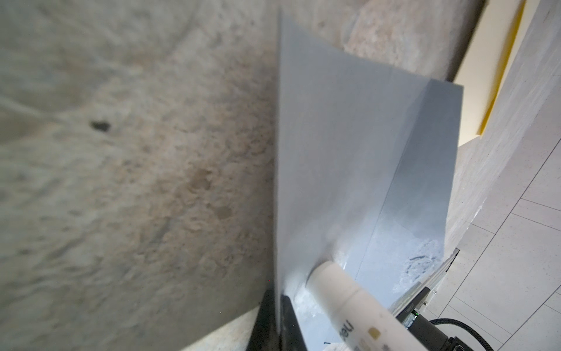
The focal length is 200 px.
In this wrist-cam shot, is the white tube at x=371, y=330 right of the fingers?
Yep.
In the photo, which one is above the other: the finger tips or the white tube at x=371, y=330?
The finger tips.
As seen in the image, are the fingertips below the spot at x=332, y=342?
Nope.
